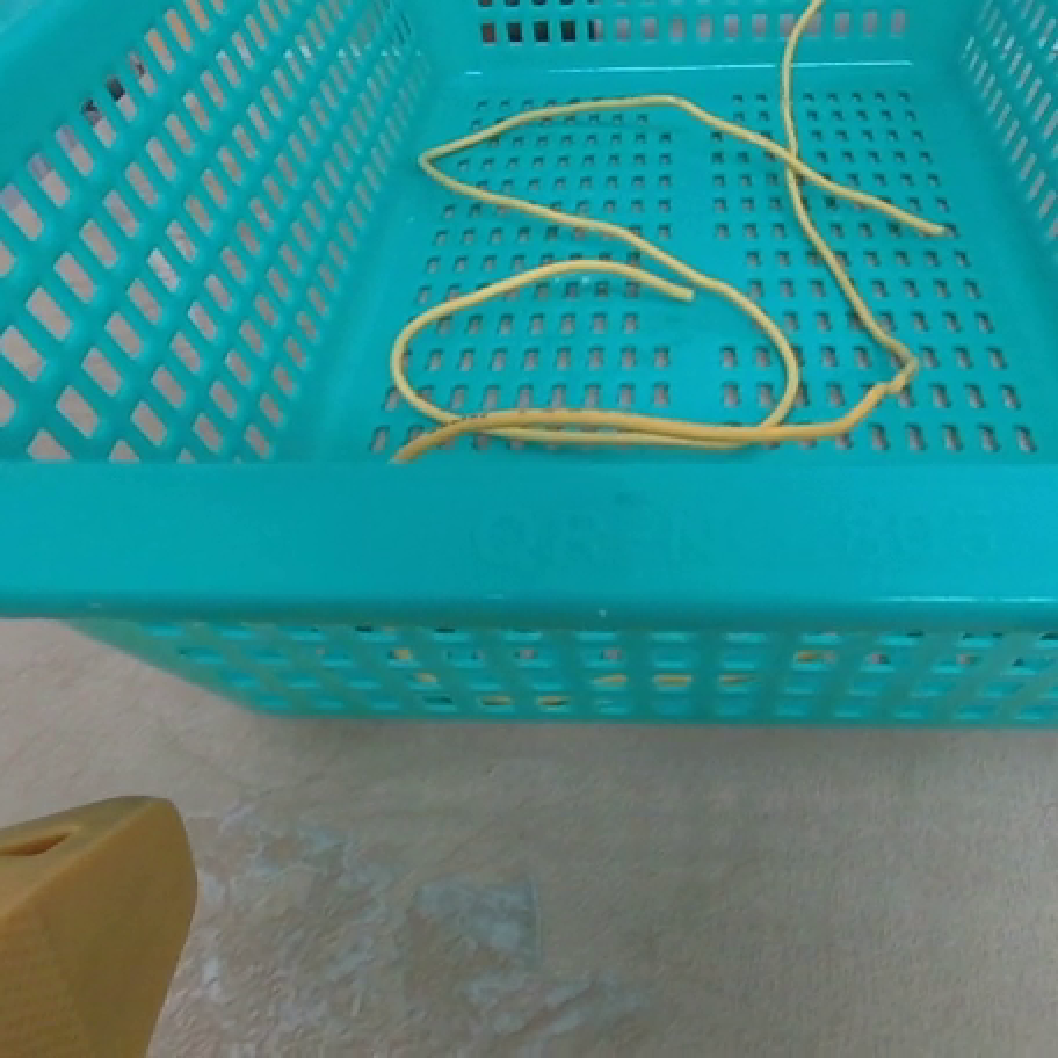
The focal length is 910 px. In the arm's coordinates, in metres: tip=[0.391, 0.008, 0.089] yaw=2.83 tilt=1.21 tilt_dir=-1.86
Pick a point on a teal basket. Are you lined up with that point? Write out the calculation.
Teal basket: pixel (170, 233)
Spot straight below the gripper: (643, 1010)
Gap right in the image ~ -0.105 m
Gap up in the image ~ 0.141 m
Image right, in the arm's axes = (cos(yaw), sin(yaw)) = (cos(2.83), sin(2.83)) = (-0.952, 0.307)
Image up, in the arm's axes = (-sin(yaw), cos(yaw)) = (-0.307, -0.952)
Move = gap right * image right + gap up * image up = -0.105 * (-0.952, 0.307) + 0.141 * (-0.307, -0.952) = (0.057, -0.166) m
New position = tip + move = (0.391, 0.008) + (0.057, -0.166) = (0.448, -0.158) m
Distance to move = sqrt(0.057**2 + (-0.166)**2) = 0.176 m
Lined up (within 0.02 m)? 0.176 >= 0.02, so no
